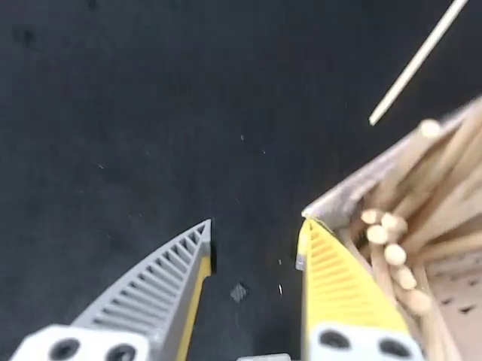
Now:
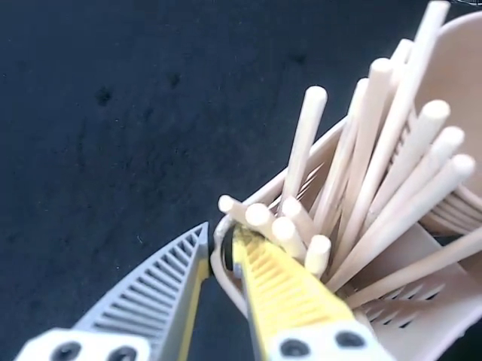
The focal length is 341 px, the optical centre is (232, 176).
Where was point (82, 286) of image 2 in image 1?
[78, 235]
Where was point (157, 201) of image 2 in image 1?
[119, 155]
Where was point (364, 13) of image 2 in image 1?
out of view
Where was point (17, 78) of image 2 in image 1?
out of view
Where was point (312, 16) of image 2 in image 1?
out of view
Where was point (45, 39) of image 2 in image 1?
out of view
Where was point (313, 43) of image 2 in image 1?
out of view
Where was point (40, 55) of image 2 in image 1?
out of view
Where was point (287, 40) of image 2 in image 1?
out of view
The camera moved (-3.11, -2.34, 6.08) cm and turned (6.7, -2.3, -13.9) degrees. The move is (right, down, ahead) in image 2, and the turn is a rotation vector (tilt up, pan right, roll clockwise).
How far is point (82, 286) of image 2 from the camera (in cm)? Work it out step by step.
In image 1: (78, 235)
Lens distortion: small
Without the rotation = (78, 235) rotated by (-6.7, 2.3, 13.9) degrees = (77, 238)
Parallax in y = 238 - 286 = -48 px
Pixels from centre = 238 - 176 = 62 px
Depth = (focal length × move down - pixels from centre × move ahead) / parallax = (341 × (-2.34) - 62 × 6.08) / (-48) = (-797.94 - 376.96) / (-48) = -1174.9 / (-48) = 24.5 cm
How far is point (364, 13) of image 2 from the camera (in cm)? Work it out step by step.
In image 1: out of view, so can't triangulate
Depth ≈ 28.7 cm
